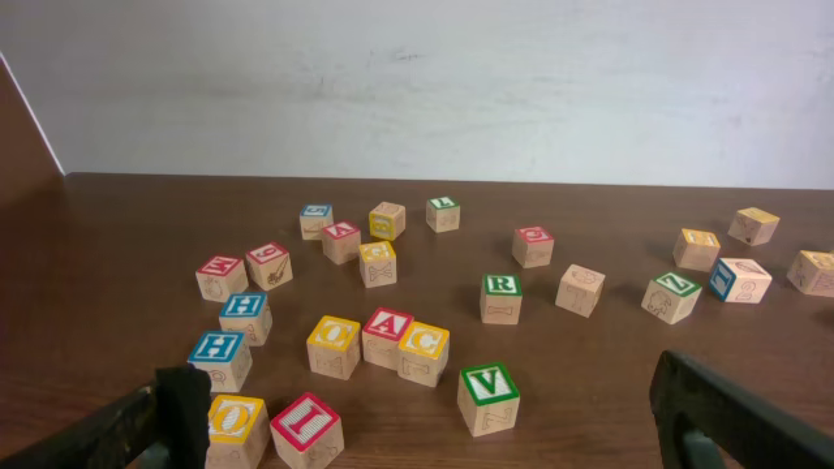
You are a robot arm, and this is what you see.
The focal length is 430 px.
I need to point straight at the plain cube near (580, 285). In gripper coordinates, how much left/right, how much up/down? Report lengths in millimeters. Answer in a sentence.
To line the gripper up with the plain cube near (580, 285) in its own frame, it should move 139 mm to the right and 125 mm down.

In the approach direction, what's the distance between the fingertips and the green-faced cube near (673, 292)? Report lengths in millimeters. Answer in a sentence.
Counting only the direction the gripper points, the green-faced cube near (673, 292) is ahead of the jaw tips by 227 mm.

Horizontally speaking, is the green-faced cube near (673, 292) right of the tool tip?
Yes.

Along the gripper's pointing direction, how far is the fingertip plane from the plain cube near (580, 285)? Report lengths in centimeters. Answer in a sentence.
Along the gripper's pointing direction, the plain cube near (580, 285) lies ahead of the fingertips by 23.4 cm.

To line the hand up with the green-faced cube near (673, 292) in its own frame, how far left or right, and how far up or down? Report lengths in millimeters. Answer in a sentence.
The in-plane displacement from the gripper axis to the green-faced cube near (673, 292) amounts to 215 mm to the right and 127 mm down.

